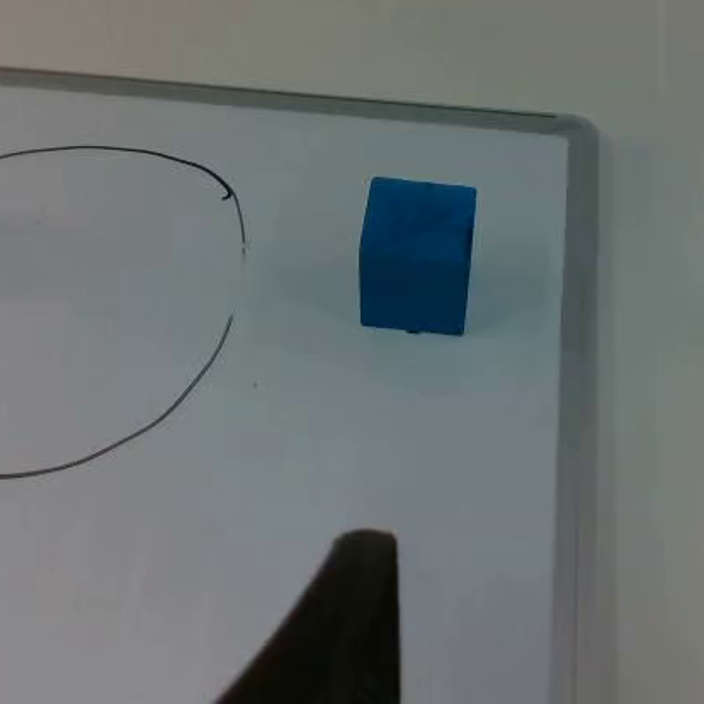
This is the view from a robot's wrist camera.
Give me the longest visible dimension of the blue cube at (419, 255).
0.069 metres
Measure the width of the blue cube at (419, 255) from the image.
0.048 metres
Let me know the depth of the whiteboard at (577, 400).
0.459 metres
